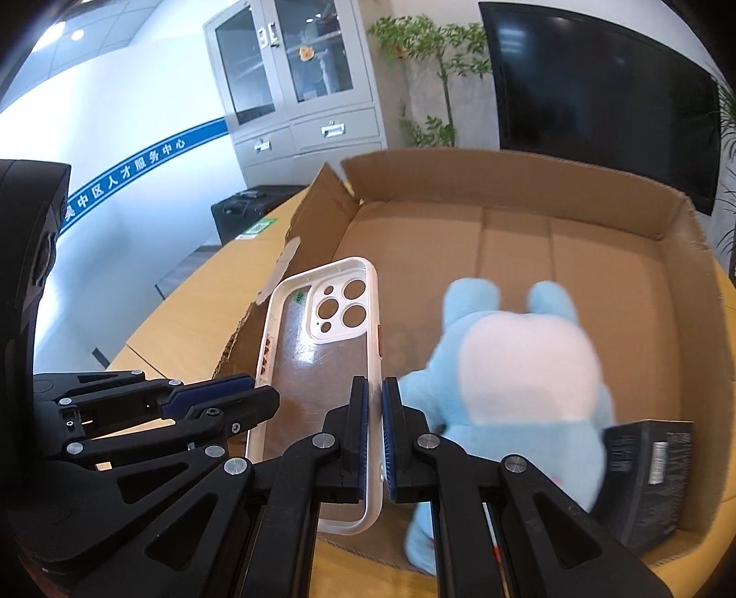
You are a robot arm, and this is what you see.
The spot at column 303, row 274 and the spot at column 365, row 138: how much farther off is the second one (mm)?
roughly 814 millimetres

How far into the scene is the spot at column 422, row 75, counting from the camera (mm)?
roughly 1002 millimetres

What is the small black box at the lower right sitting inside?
An open cardboard box

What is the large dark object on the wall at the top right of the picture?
A black TV screen

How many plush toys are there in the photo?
There is one plush toy.

Which has the larger depth value, the cardboard box at pixel column 598, row 207 or the spot at column 349, row 97?
the spot at column 349, row 97

